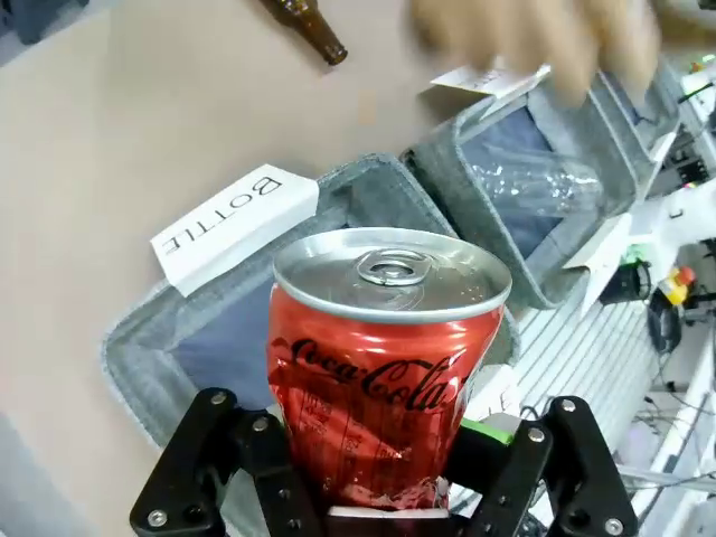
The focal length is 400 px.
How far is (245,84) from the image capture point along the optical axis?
0.36 metres

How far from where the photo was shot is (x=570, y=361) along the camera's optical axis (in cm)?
63.0

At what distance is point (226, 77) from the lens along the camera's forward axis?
1.167 feet

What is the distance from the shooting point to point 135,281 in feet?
0.99

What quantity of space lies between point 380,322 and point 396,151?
36.5cm

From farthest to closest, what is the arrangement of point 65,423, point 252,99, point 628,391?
point 628,391 → point 252,99 → point 65,423

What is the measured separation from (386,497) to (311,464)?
0.069 ft

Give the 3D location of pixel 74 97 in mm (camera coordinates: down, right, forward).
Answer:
(-190, -291, 297)

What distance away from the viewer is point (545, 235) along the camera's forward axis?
1.576ft

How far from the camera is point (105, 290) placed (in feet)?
0.95

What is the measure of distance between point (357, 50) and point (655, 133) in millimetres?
588

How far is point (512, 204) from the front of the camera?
449mm

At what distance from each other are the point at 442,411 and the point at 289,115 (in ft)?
1.18

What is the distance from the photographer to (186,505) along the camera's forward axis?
77mm

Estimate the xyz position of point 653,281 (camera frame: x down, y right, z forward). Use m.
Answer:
(-0.015, 0.604, 0.701)

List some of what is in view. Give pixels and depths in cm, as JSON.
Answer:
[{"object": "dented red can", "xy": [386, 337], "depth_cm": 8.4}, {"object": "BOTTLE basket", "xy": [144, 337], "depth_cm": 28.8}]

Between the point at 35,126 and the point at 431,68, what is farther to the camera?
the point at 431,68

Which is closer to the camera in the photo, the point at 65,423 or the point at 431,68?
the point at 65,423
